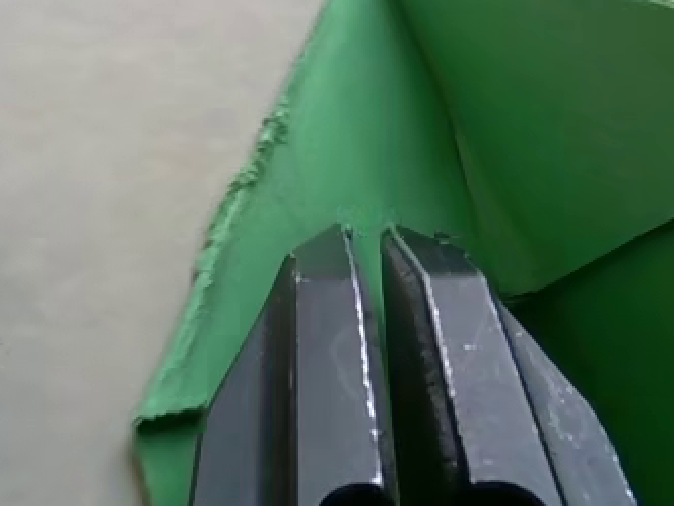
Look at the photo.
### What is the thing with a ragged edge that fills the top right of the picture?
It is a green, folded piece of material that looks like card or paper.

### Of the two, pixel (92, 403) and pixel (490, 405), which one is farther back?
pixel (92, 403)

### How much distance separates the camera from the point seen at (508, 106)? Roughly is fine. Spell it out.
five inches

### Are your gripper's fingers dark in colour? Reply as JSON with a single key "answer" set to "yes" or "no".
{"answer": "yes"}

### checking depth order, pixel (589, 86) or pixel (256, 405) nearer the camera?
pixel (256, 405)

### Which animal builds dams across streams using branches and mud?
The beaver

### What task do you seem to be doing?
You seem to be gripping or handling a folded green object with your gripper.

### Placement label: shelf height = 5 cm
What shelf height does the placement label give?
5 cm

